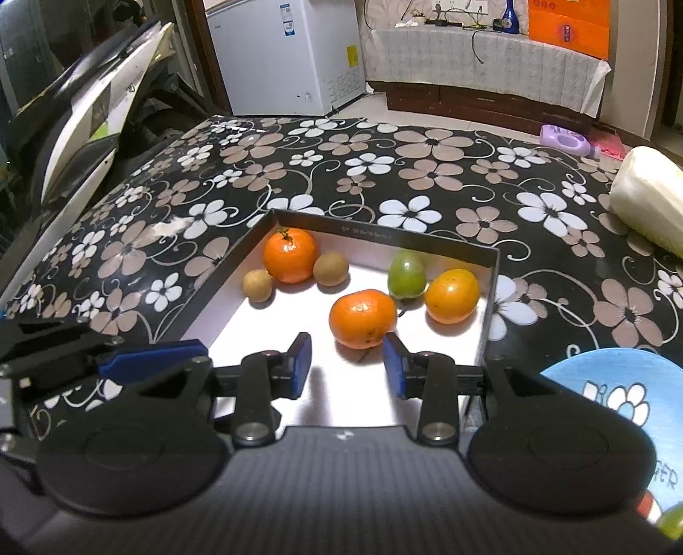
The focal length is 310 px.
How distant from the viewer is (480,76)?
1.289 meters

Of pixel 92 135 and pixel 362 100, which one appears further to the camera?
pixel 362 100

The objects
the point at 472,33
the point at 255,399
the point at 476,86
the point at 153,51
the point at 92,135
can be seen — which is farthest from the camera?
the point at 476,86

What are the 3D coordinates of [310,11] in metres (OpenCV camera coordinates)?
(-0.189, -1.337, 1.288)

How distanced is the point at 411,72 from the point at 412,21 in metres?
0.367

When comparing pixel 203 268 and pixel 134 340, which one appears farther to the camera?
pixel 203 268

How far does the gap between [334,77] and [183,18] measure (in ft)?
3.993

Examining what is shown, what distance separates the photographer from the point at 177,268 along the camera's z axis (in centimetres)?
28.2

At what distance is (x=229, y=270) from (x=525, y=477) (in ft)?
0.714

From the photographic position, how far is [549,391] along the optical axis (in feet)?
0.215

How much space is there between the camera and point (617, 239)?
225 millimetres

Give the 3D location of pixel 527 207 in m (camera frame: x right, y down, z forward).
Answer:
(0.177, -0.054, 0.271)

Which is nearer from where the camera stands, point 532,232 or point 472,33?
point 532,232

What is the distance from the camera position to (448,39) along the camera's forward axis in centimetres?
122.6

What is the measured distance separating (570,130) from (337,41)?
1.400 meters

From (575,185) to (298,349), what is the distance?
1.177ft

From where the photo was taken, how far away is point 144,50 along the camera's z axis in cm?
75.6

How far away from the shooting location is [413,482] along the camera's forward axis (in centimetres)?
4.2

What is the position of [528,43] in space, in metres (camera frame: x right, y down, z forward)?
(0.841, -1.015, 1.023)

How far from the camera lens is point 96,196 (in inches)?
31.56

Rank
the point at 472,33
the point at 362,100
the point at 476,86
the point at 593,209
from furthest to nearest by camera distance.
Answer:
the point at 362,100 → the point at 476,86 → the point at 472,33 → the point at 593,209

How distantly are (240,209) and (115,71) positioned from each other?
93.4cm

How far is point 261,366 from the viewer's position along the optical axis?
8.9cm
